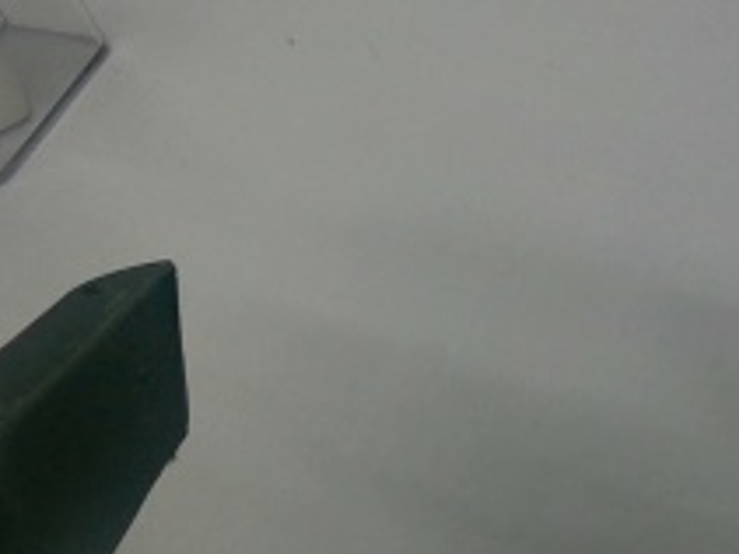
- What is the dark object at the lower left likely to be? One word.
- Gripper
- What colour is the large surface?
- The large surface is a pale grey or off-white.
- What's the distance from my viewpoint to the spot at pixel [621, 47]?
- Around 18.3 centimeters.
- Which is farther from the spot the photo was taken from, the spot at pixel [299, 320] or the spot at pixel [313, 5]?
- The spot at pixel [313, 5].
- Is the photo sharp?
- No, the photo is rather soft and grainy.
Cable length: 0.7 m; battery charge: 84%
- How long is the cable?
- The cable is 0.7 m long.
